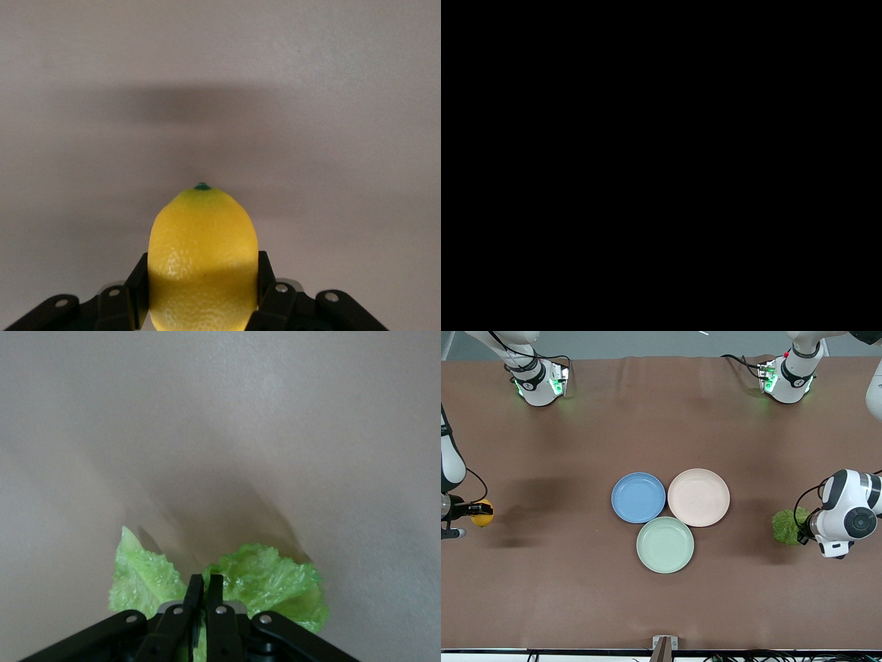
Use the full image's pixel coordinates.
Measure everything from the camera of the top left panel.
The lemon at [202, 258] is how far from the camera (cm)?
11.8 centimeters.
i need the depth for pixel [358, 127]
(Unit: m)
0.211 meters.
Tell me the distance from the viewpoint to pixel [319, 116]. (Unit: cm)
21.1 centimeters.
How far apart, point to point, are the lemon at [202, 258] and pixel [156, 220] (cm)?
3.7 centimeters.
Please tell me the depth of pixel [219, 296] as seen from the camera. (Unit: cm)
11.6 centimeters.
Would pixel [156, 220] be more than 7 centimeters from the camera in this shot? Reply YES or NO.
YES.
